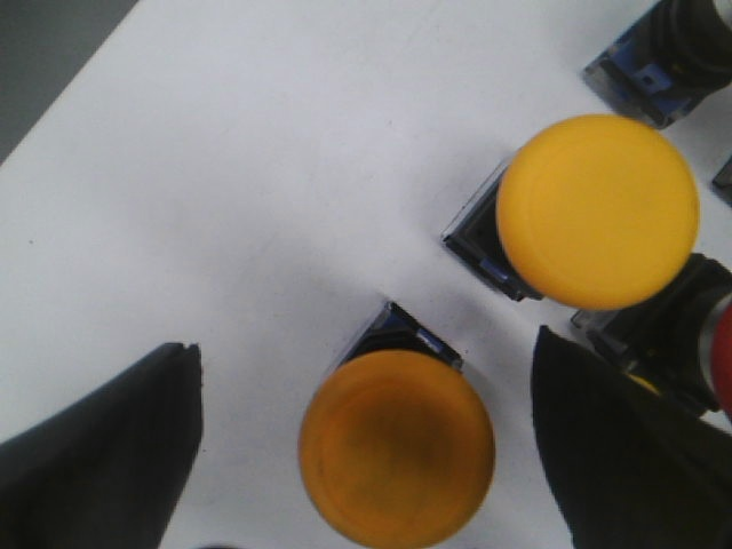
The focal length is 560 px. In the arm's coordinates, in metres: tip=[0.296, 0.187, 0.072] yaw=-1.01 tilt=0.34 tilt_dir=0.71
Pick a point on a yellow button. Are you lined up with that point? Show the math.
Yellow button: at (598, 208)
Going straight down, the gripper lands at: (364, 411)
Gap right in the picture ~ 0.044 m
Gap up in the picture ~ 0.043 m
Picture right, in the arm's axes = (cos(yaw), sin(yaw)) = (cos(-1.01), sin(-1.01)) = (0.532, -0.847)
Picture up, in the arm's axes = (-sin(yaw), cos(yaw)) = (0.847, 0.532)
Move = gap right * picture right + gap up * picture up = 0.044 * (0.532, -0.847) + 0.043 * (0.847, 0.532) = (0.060, -0.014) m
Target = tip + move = (0.296, 0.187) + (0.060, -0.014) = (0.356, 0.173) m
Distance to move = sqrt(0.060**2 + (-0.014)**2) = 0.062 m
Lined up (within 0.02 m)? 0.062 >= 0.02, so no
